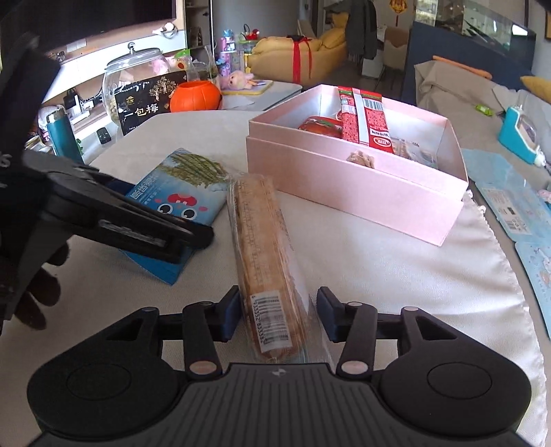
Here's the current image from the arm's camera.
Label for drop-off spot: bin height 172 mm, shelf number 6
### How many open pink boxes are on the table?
One

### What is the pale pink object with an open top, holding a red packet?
An open box

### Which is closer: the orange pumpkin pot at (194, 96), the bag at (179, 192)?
the bag

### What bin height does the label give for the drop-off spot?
The label gives a bin height of 172 mm.

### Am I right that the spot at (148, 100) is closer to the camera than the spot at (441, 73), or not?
yes

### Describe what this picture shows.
A black gripper is over a white-covered table with a long brown item in clear wrapping, a blue packet and an open pink box holding a few packaged things, with a cluttered room behind.

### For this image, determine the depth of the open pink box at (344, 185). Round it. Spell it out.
twenty-one centimetres

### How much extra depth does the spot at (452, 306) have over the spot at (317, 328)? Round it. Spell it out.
two centimetres

